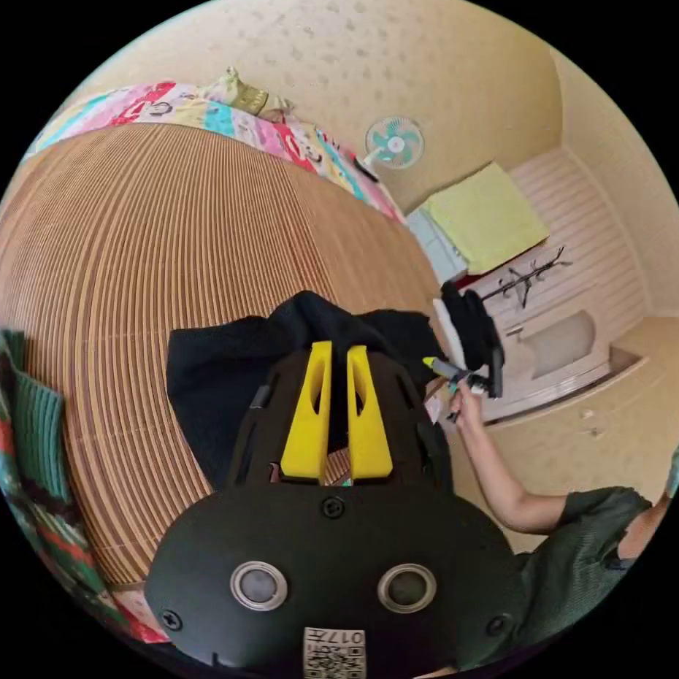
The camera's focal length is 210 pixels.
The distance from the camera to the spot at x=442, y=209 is 166 centimetres.
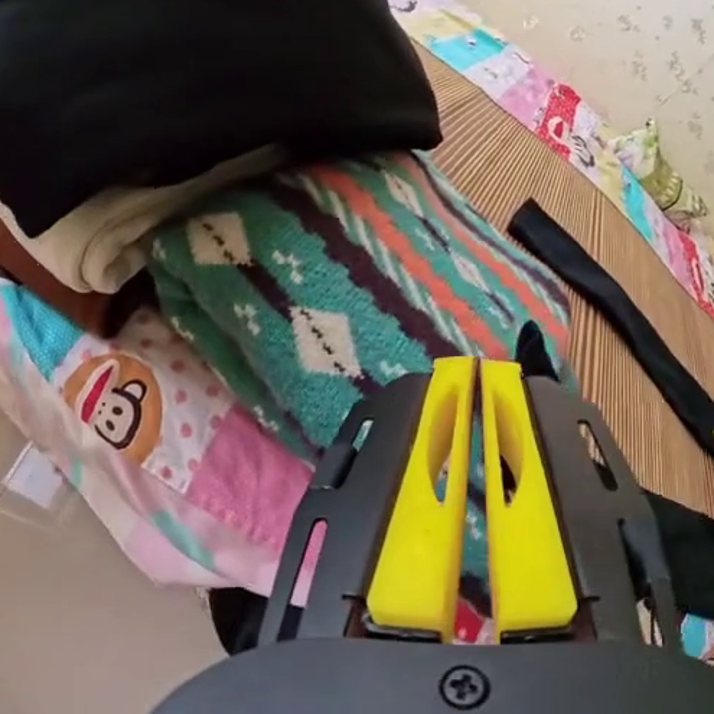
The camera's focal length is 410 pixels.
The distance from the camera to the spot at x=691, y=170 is 110 centimetres.
